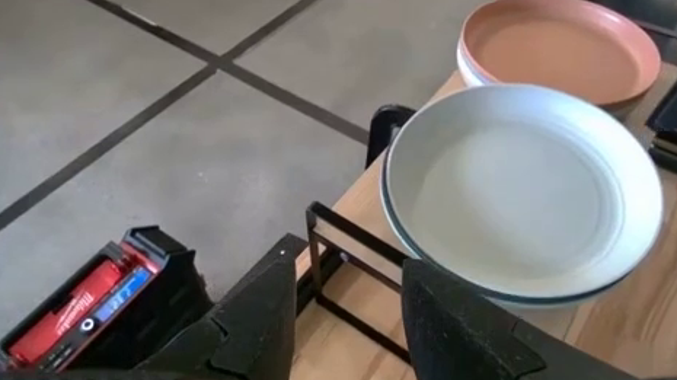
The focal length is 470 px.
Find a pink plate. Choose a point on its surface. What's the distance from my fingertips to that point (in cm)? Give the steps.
Where the fingertips would meet: at (355, 281), depth ≈ 11.0 cm
Pink plate: at (559, 50), depth ≈ 49.6 cm
Forward = object depth - fingertip depth = 49.6 - 11.0 = 38.6 cm
Right of the fingertips ≈ 25.3 cm
Down from the fingertips ≈ -17.6 cm
Distance = √(forward² + right² + down²) = √(38.6² + 25.3² + (-17.6)²) = 49.4 cm
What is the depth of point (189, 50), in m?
2.334
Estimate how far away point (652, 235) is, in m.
0.320
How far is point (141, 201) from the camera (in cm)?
174.3
